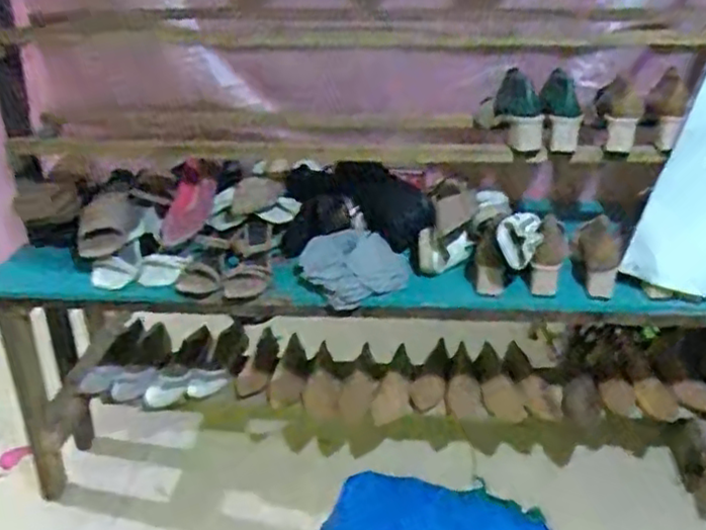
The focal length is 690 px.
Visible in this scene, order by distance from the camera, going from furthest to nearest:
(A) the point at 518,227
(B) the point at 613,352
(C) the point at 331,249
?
(B) the point at 613,352 → (C) the point at 331,249 → (A) the point at 518,227

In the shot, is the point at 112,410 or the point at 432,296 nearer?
the point at 432,296

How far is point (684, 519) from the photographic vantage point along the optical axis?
5.145ft

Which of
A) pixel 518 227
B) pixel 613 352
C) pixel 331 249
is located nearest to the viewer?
pixel 518 227

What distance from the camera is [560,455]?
5.508ft

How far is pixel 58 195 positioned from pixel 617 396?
131.2 centimetres

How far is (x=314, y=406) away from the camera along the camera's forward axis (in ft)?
5.698

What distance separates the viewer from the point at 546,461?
5.551 feet

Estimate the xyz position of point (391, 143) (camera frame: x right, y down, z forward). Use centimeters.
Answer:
(7.6, -23.9, 134.4)

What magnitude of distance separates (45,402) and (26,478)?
0.203 meters

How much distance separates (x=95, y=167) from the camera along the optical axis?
1.323 metres

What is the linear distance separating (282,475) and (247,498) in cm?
9.8

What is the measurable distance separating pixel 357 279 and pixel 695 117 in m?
0.624

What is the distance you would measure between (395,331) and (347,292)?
0.451 m

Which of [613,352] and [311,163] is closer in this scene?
[311,163]

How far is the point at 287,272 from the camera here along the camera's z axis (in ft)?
4.167

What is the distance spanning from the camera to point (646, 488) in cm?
161.3

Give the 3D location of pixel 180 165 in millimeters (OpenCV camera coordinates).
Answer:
(-336, -194, 1333)

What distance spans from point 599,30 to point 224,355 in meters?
1.091

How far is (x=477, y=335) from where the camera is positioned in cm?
170.6

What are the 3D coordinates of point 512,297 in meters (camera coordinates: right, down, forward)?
(0.291, 0.060, 1.254)

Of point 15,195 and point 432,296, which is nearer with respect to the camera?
point 432,296

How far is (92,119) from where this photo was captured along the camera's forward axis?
122.1 cm
